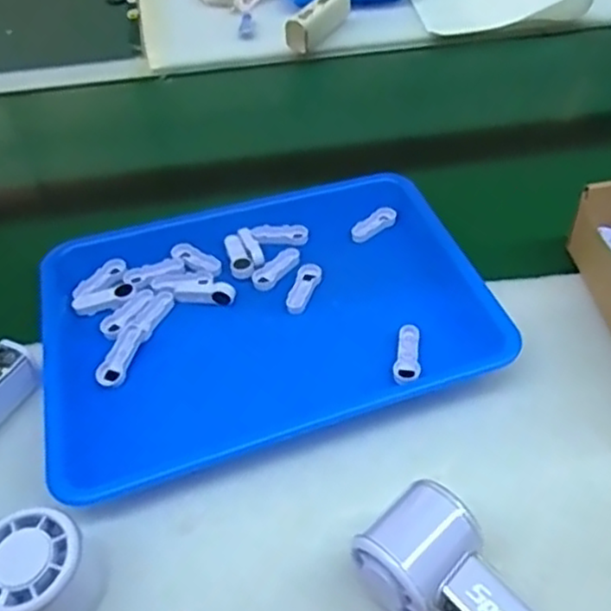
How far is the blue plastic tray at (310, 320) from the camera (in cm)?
55.0
